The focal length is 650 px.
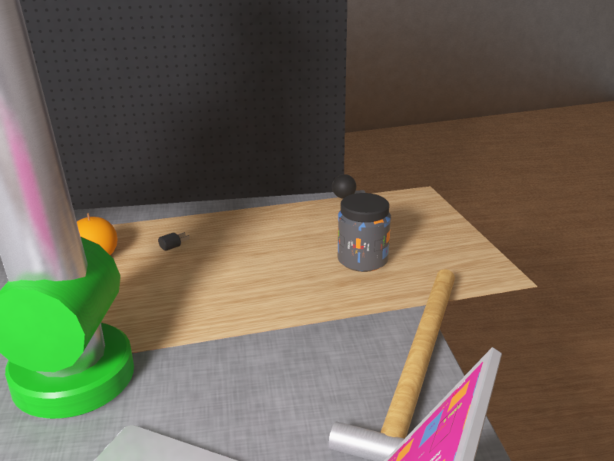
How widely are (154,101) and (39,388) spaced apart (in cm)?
75.1

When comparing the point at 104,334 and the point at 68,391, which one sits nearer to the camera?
the point at 68,391

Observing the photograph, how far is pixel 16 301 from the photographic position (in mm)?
621

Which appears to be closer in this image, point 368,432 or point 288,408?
point 368,432

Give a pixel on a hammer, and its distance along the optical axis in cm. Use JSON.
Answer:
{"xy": [406, 386], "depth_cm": 67.9}

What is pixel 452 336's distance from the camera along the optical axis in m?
2.309

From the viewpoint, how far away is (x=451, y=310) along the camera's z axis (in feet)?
8.027

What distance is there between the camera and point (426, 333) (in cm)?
76.1

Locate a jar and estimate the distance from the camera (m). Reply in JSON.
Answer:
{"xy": [364, 232], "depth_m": 0.894}

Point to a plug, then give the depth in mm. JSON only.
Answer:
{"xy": [172, 240], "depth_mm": 983}

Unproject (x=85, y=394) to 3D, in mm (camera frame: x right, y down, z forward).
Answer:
(-227, 168, 670)

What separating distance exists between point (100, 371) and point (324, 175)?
0.817 meters

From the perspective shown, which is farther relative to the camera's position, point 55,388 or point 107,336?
point 107,336

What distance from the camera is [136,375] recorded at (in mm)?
739

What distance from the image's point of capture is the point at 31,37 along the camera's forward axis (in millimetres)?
1205

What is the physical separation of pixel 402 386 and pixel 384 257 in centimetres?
27.8

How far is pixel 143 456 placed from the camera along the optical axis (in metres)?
0.617

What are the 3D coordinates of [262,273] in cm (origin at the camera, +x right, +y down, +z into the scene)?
(-6.3, 6.2, 92.8)

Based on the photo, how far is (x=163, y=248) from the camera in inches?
38.79

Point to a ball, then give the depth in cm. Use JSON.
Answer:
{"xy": [344, 186], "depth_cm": 112.1}

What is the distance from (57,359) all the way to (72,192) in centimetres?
77.1
